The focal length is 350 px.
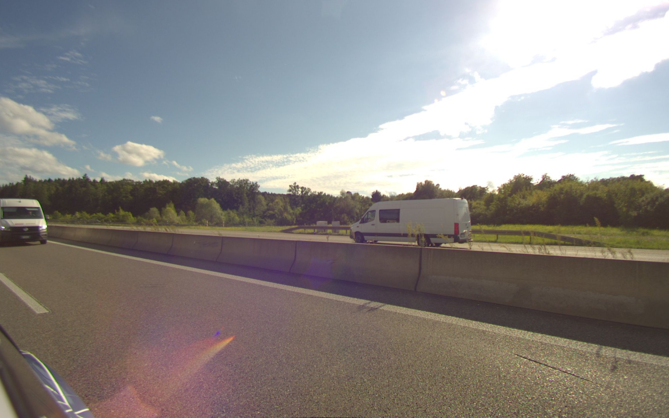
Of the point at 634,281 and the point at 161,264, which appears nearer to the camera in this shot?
the point at 634,281

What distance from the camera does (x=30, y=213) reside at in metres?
21.4

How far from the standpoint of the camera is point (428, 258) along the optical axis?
21.3 feet

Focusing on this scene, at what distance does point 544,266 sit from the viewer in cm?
530

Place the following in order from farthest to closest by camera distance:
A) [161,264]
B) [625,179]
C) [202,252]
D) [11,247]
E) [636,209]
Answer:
[625,179], [636,209], [11,247], [202,252], [161,264]

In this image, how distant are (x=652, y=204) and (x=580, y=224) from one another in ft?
18.8

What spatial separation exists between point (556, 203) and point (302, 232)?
3409 cm

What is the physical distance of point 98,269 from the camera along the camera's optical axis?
9883 millimetres

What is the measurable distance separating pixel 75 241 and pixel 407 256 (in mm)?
22629

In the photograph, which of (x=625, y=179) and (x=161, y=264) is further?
(x=625, y=179)

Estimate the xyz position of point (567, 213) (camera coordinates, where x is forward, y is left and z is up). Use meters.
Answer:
(40.78, -27.90, -0.67)

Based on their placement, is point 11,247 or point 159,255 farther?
point 11,247

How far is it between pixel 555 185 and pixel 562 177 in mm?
2786

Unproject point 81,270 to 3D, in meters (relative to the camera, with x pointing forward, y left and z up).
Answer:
(9.66, 6.89, -1.70)

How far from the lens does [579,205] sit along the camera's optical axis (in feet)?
131

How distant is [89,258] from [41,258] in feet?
6.24

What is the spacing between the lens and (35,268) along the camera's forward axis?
10338 mm

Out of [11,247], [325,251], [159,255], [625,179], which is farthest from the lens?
[625,179]

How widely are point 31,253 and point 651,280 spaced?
65.4ft

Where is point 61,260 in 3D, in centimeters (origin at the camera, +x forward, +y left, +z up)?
(1198, 923, -177)

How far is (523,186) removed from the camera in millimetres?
58912

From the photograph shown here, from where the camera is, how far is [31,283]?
7.81m

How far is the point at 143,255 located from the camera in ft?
42.8
